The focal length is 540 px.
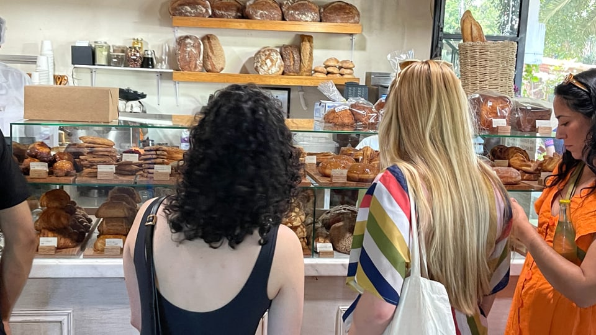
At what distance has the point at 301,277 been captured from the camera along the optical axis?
111 centimetres

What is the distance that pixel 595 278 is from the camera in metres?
1.22

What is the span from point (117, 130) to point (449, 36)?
2979 mm

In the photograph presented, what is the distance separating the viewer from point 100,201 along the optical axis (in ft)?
6.32

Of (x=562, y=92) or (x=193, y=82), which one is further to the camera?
(x=193, y=82)

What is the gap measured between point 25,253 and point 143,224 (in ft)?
1.72

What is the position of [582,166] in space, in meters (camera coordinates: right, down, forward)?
(0.78, 0.00, 1.47)

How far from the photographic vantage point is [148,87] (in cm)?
441

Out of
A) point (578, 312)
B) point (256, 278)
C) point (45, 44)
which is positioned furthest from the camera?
point (45, 44)

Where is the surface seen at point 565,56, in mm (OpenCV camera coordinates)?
(2226, -926, 4465)

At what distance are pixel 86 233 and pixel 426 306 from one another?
1361 mm

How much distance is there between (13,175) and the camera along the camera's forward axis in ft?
4.14

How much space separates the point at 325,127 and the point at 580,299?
3.60ft

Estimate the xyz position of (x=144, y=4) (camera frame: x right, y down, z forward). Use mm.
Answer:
(-1234, -1314, 4332)

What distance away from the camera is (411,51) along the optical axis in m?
2.98

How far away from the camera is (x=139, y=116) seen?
254 centimetres

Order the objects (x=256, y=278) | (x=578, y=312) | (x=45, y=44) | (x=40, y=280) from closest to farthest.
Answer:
(x=256, y=278), (x=578, y=312), (x=40, y=280), (x=45, y=44)

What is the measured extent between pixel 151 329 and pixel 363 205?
520 mm

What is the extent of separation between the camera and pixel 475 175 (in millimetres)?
1181

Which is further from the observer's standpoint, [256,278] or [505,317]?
[505,317]

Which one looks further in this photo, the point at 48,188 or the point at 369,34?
the point at 369,34

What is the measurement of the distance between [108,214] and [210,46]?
103 inches

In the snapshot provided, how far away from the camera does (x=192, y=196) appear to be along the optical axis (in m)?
1.07
